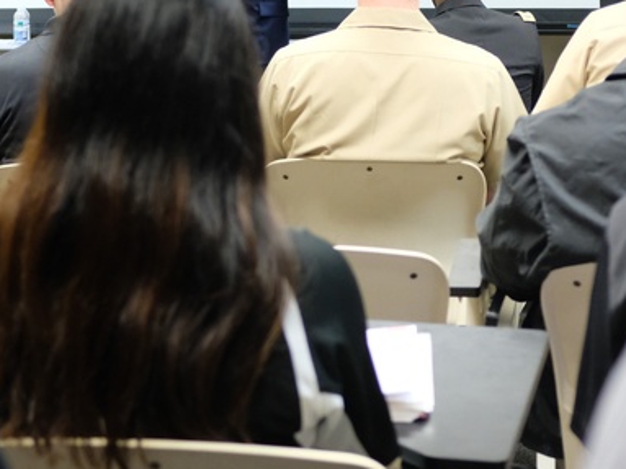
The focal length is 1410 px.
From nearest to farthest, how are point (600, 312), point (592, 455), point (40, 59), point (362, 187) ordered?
1. point (592, 455)
2. point (600, 312)
3. point (362, 187)
4. point (40, 59)

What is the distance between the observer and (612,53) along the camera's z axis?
314 cm

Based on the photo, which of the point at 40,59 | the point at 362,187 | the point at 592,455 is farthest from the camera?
the point at 40,59

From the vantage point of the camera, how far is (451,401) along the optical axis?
5.73ft

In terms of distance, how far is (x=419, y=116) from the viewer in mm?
3271

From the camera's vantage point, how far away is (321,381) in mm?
1538

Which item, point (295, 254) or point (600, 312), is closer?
point (295, 254)

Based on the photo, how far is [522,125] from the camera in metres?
2.42

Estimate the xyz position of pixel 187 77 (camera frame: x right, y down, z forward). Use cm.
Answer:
(-13, -16, 144)

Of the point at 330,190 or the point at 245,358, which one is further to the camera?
the point at 330,190

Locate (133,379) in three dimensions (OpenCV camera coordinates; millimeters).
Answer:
(-180, 145, 1407)

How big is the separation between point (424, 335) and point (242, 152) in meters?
0.54

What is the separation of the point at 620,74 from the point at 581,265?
0.35 m

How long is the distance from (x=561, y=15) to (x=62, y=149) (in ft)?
17.8

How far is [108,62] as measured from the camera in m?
1.44

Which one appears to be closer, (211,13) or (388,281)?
(211,13)

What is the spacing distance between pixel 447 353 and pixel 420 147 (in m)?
1.40

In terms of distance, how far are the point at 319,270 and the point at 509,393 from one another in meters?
0.36

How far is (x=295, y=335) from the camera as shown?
1483 mm

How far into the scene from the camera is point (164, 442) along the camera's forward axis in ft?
4.30

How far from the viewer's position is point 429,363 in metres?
1.80

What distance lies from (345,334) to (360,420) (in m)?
0.10

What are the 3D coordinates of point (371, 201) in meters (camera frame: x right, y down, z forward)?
(0.12, -0.07, 3.02)
